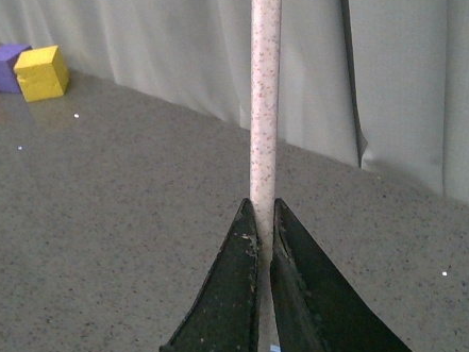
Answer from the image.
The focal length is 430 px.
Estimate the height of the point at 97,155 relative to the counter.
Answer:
about 0 inches
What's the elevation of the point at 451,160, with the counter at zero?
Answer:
about 1 inch
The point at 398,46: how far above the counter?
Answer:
about 6 inches
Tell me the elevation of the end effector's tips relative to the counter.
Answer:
about 9 inches
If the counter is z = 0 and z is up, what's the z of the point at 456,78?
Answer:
about 4 inches
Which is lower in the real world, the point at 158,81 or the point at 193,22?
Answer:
the point at 158,81
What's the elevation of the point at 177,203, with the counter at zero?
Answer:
about 0 inches
